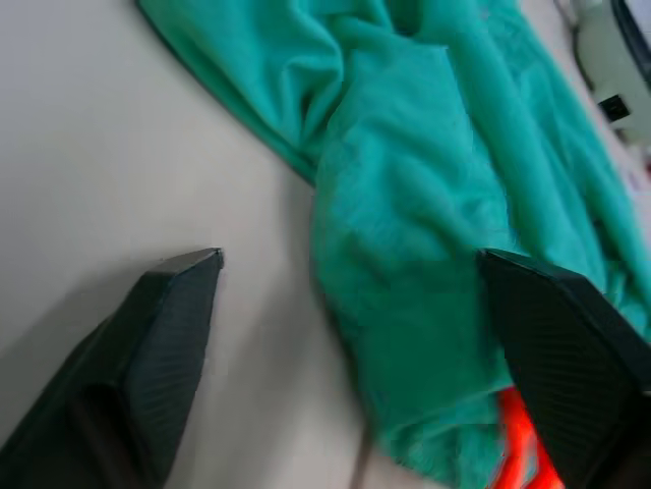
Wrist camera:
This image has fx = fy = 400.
Q: Which object has the greater depth, the spot at pixel 50,305 or the spot at pixel 255,371?
A) the spot at pixel 255,371
B) the spot at pixel 50,305
A: A) the spot at pixel 255,371
Q: Determine the distance from the spot at pixel 337,371 to the spot at pixel 137,208.
A) 7.0 cm
B) 4.1 cm
C) 20.7 cm
D) 12.0 cm
A: A) 7.0 cm
Q: Work out how far the spot at pixel 137,208 is from the camera's viewpoint.
A) 17.3 cm
B) 9.6 cm
A: B) 9.6 cm
Q: Camera-to-spot at pixel 355,77 range?
A) 7.4 cm
B) 35.0 cm
C) 12.4 cm
D) 20.9 cm
A: C) 12.4 cm
Q: From this vantage point, how far off is the spot at pixel 337,371?
A) 11.6 cm
B) 6.4 cm
A: A) 11.6 cm
Q: Check whether the spot at pixel 484,100 lies at a greater depth than the spot at pixel 485,343.
A) Yes
B) No
A: A) Yes
